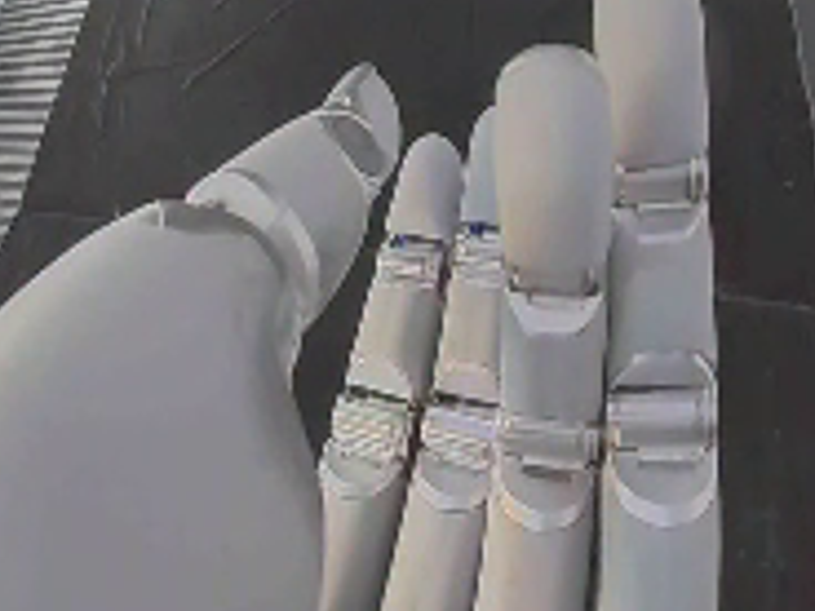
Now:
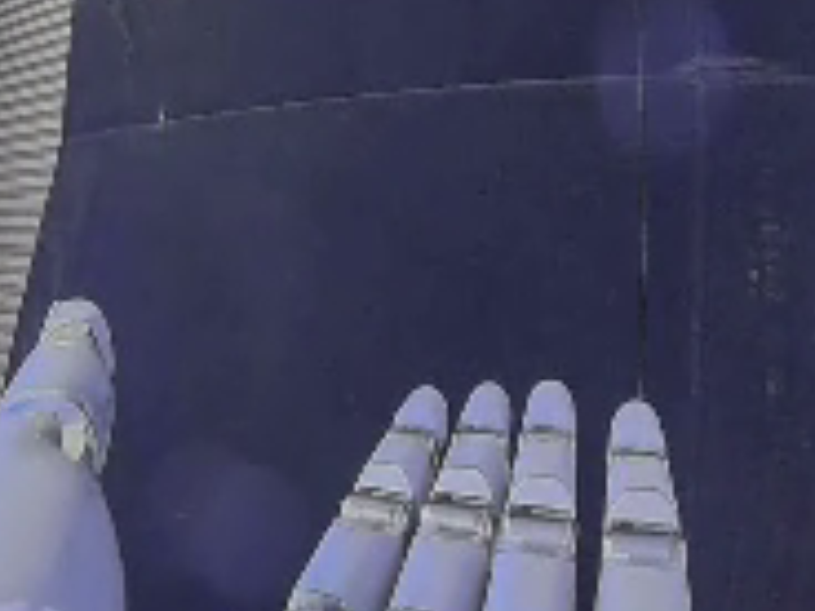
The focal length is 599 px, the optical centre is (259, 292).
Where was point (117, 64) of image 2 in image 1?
[83, 158]
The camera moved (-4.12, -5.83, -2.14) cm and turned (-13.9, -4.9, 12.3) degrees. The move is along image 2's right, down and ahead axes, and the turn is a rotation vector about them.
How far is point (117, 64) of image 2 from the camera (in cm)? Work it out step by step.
Same point in image 1: (83, 158)
Lens distortion: too large to triangulate
Estimated depth: about 110.5 cm
